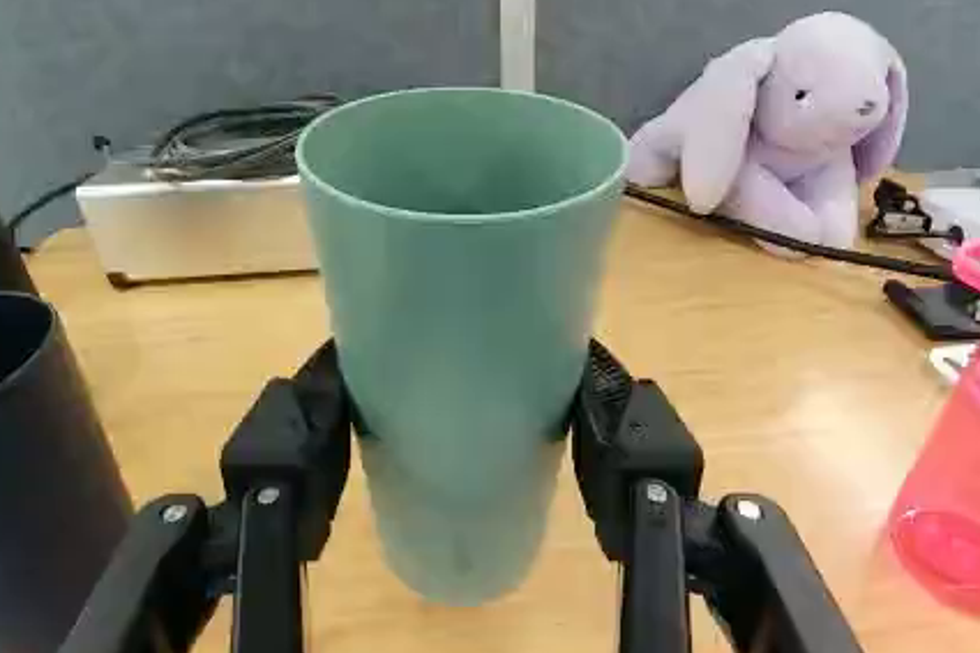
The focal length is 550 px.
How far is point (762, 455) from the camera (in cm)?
33.0
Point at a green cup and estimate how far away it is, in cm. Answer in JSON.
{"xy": [478, 335], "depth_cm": 11.7}
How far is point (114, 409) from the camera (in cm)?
38.7
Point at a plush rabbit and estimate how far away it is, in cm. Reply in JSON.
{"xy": [792, 121], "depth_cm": 47.2}
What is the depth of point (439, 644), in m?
0.248
